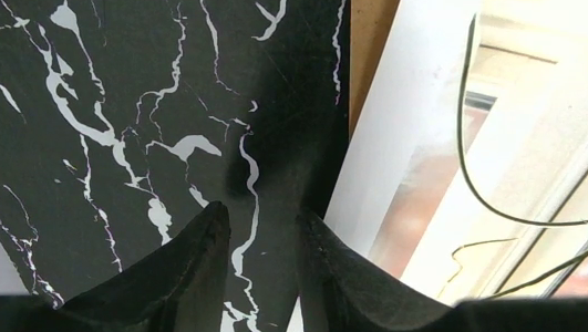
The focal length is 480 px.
### What's the range from the camera to pixel [226, 159]? Use a full sentence.
Pixel [226, 159] has a depth from the camera of 14.4 cm.

### What's the range from the camera to pixel [271, 9]? Use a full sentence.
Pixel [271, 9] has a depth from the camera of 11.4 cm.

### What's the range from the camera to pixel [529, 165]? Use a full sentence.
Pixel [529, 165] has a depth from the camera of 12.3 cm.

### What's the range from the camera to pixel [532, 215]? Use a full sentence.
Pixel [532, 215] has a depth from the camera of 13.2 cm.

### What's the range from the camera to pixel [222, 196]? Use a full sentence.
Pixel [222, 196] has a depth from the camera of 15.3 cm.

### What's the range from the camera to pixel [181, 173]? Use a full sentence.
Pixel [181, 173] has a depth from the camera of 15.1 cm.

